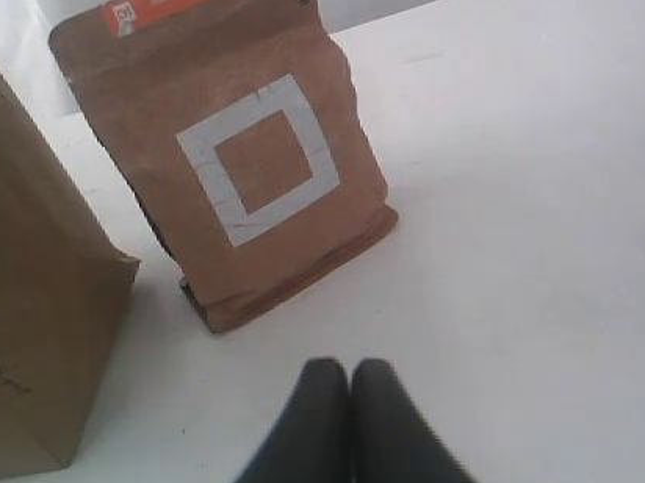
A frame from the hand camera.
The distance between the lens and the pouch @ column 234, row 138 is 15.1 inches.
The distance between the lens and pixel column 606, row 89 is 20.3 inches.
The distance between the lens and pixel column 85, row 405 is 15.8 inches.
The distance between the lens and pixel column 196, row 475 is 13.9 inches.
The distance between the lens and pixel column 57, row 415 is 15.0 inches.
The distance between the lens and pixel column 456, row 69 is 24.0 inches.
